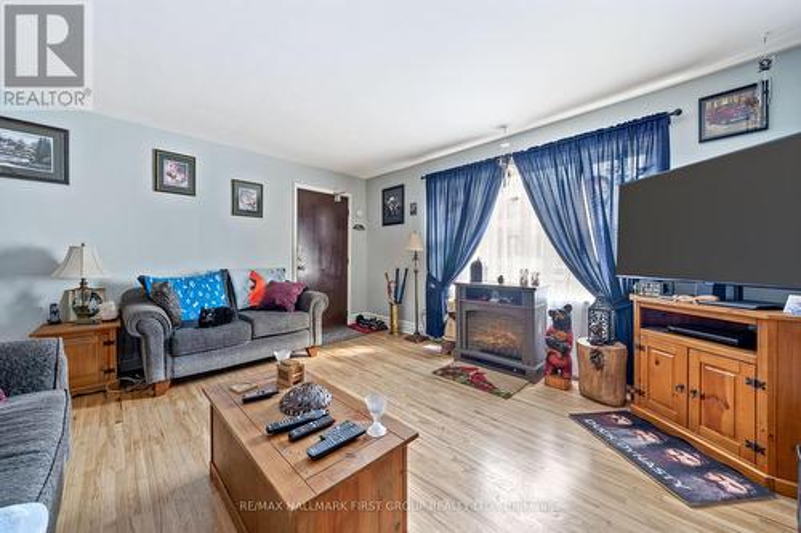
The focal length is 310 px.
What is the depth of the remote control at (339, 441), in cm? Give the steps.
Edges: (307, 456), (363, 426)
True size across the view ~ 22.3 cm
Apparent size = sqrt((363 - 307)**2 + (456 - 426)**2) = 64 px
Depth = focal length * true size / apparent size = 310 * 22.3 / 64 = 108.0 cm
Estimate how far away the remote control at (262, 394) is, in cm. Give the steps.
Edges: (241, 398), (278, 389)
True size across the view ~ 18.3 cm
Apparent size = sqrt((278 - 241)**2 + (398 - 389)**2) = 38 px
Depth = focal length * true size / apparent size = 310 * 18.3 / 38 = 149.3 cm
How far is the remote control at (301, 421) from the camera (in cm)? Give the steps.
Edges: (266, 433), (327, 409)
True size across the view ~ 25.6 cm
Apparent size = sqrt((327 - 266)**2 + (433 - 409)**2) = 66 px
Depth = focal length * true size / apparent size = 310 * 25.6 / 66 = 120.2 cm
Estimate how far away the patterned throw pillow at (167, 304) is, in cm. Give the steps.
Edges: (154, 282), (180, 325)
True size across the view ~ 42.5 cm
Apparent size = sqrt((180 - 154)**2 + (325 - 282)**2) = 50 px
Depth = focal length * true size / apparent size = 310 * 42.5 / 50 = 263.5 cm
